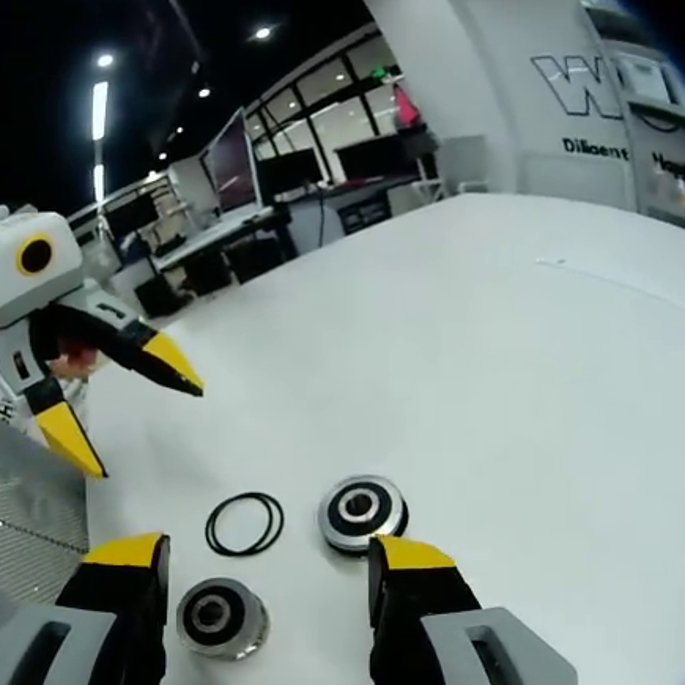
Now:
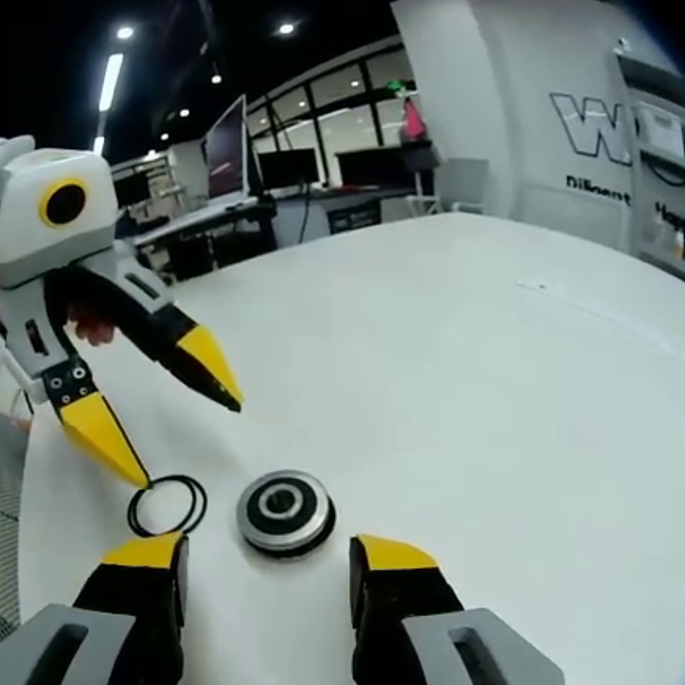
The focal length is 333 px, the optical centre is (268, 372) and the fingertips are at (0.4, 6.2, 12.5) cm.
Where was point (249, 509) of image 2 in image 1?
[330, 515]
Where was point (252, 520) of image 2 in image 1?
[334, 525]
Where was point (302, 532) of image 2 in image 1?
[380, 531]
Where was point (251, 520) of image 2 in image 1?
[333, 525]
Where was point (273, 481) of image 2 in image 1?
[349, 486]
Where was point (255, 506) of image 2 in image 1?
[336, 511]
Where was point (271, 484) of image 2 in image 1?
[348, 489]
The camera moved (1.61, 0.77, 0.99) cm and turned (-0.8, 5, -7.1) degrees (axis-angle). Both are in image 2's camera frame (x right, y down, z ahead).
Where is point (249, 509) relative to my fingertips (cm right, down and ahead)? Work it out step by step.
In image 1: (330, 515)
Lens distortion: too large to triangulate
Depth ≈ 13.8 cm
Right of the camera ≈ -0.8 cm
Down from the camera ≈ 6.1 cm
From the fingertips = (right, down, depth) − fingertips = (-0.8, 6.1, 13.8) − (0.4, 6.2, 12.5) = (-1.2, -0.1, 1.3) cm
Between the fingers? maybe
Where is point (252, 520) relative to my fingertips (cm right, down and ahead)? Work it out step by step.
In image 1: (334, 525)
Lens distortion: too large to triangulate
Depth ≈ 13.4 cm
Right of the camera ≈ -0.7 cm
Down from the camera ≈ 6.4 cm
From the fingertips = (right, down, depth) − fingertips = (-0.7, 6.4, 13.4) − (0.4, 6.2, 12.5) = (-1.1, 0.2, 0.9) cm
Between the fingers? maybe
